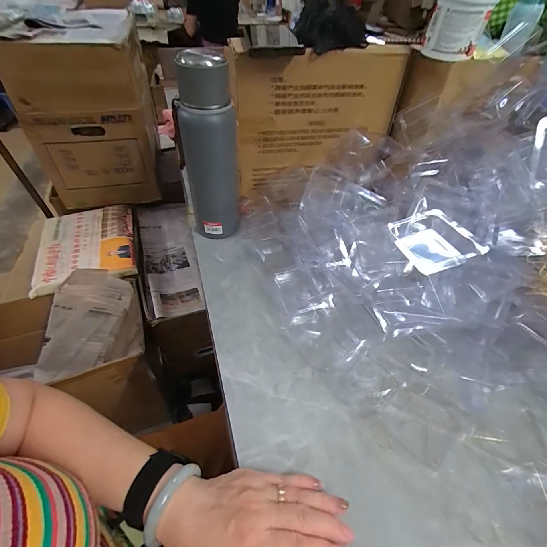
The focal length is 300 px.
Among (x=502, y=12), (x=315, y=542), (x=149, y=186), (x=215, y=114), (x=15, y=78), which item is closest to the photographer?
(x=315, y=542)

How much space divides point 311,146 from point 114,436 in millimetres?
537

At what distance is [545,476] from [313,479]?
0.246 m

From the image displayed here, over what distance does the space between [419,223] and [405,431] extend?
0.818 ft

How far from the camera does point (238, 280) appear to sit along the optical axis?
49.2 centimetres

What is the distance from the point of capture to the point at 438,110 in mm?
466

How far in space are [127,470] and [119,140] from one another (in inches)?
39.08

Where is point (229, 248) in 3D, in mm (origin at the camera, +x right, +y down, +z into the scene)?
(-77, -44, 532)

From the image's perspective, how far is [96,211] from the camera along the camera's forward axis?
1.064 metres

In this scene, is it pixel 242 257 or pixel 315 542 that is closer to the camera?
pixel 315 542

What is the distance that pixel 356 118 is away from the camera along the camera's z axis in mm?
546

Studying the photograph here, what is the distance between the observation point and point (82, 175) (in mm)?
1033

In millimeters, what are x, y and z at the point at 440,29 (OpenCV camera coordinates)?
(240, -350, 430)

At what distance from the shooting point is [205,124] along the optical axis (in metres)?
0.421

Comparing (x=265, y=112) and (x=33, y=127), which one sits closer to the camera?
(x=265, y=112)

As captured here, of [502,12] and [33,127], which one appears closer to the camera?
[502,12]

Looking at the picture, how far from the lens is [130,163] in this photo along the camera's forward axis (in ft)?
3.419

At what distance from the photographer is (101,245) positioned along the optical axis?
96.3cm

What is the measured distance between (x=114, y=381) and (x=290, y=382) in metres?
0.607

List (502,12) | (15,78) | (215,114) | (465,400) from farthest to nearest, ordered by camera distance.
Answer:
1. (15,78)
2. (502,12)
3. (215,114)
4. (465,400)

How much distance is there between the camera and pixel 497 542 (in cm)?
28.0

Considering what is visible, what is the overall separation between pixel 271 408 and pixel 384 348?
17.4 centimetres

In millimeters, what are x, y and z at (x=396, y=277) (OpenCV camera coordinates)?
(170, 6, 413)
